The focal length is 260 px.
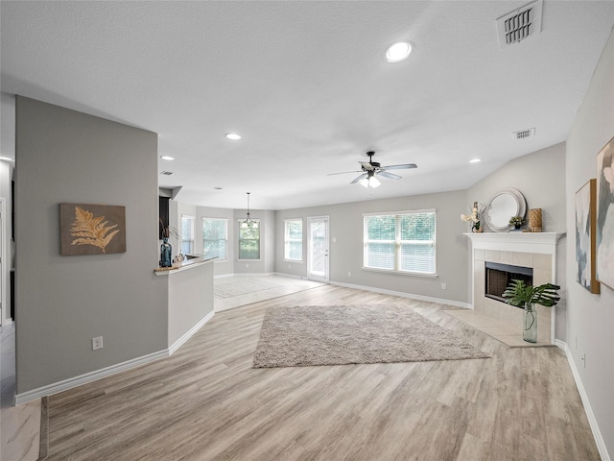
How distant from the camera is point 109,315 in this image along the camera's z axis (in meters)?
2.67

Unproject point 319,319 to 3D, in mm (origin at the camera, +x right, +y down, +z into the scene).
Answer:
(226, 1550, 4504)

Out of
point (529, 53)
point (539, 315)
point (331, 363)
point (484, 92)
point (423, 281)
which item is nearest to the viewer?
point (529, 53)

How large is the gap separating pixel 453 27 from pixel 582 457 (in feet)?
9.35

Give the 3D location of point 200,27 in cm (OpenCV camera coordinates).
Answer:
(-60, -113, 144)

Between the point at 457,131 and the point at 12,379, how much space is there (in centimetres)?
526

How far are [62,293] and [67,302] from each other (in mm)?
93

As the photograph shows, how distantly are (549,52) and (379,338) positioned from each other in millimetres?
3371

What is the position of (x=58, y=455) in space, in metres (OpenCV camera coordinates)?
(-1.65, 1.49, 1.71)

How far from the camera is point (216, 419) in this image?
207 centimetres

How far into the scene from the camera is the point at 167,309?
309cm

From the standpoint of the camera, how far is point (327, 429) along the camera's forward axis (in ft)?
6.45

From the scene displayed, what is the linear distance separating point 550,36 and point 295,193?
5913mm

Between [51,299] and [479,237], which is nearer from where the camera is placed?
[51,299]

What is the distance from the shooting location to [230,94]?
215 cm

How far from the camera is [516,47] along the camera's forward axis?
1.58m

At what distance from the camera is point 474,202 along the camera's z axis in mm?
4949

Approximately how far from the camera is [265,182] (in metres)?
5.76

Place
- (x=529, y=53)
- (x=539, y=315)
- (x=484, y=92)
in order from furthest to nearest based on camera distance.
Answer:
(x=539, y=315) → (x=484, y=92) → (x=529, y=53)

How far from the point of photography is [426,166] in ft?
14.3

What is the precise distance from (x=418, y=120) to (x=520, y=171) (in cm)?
246

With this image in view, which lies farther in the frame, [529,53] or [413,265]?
[413,265]

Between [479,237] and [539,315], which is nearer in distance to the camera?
[539,315]
